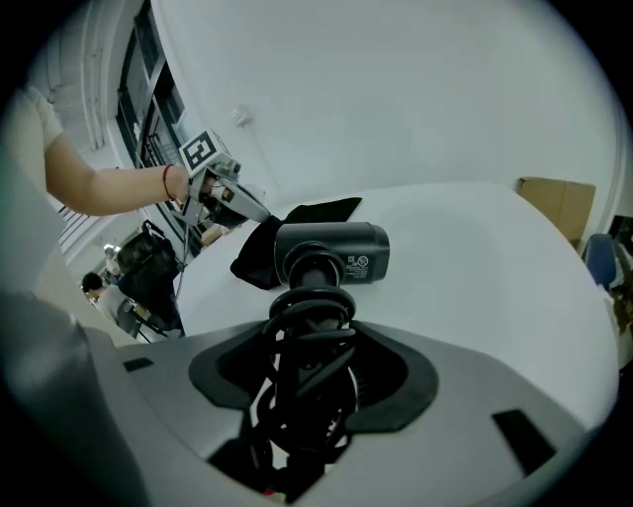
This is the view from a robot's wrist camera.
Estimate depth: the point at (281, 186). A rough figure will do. About 730 mm.
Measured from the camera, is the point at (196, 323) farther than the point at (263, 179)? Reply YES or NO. NO.
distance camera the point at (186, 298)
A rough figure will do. About 345 mm.
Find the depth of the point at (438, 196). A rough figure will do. About 270 mm.
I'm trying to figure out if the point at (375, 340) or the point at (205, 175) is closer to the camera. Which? The point at (375, 340).
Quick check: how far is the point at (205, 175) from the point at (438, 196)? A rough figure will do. About 461 mm.
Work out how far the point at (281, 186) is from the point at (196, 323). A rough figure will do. About 688 mm.
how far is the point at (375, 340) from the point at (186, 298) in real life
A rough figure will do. About 495 mm.
